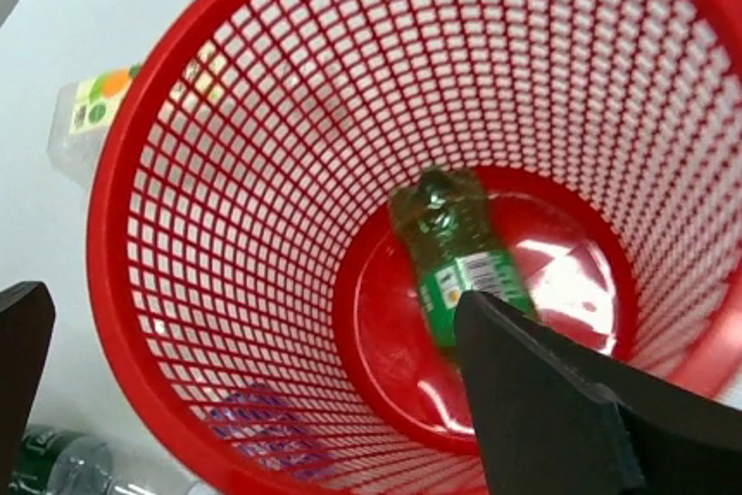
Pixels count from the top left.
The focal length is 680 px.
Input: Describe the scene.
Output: A red mesh plastic basket is seen from above, with a green plastic bottle lying at its bottom. Other plastic items, including a clear container with a colourful label and a dark green bottle, are on the pale surface outside it. Black gripper fingers show at the edges of the view.
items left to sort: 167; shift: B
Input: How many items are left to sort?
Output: 167 items left
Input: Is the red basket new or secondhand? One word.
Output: Unknown
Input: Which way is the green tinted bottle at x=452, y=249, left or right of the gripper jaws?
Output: That's right.
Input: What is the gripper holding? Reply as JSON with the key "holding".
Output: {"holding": null}
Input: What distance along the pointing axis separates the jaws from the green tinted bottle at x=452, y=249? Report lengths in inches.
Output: 6.3 inches from the fingertips.
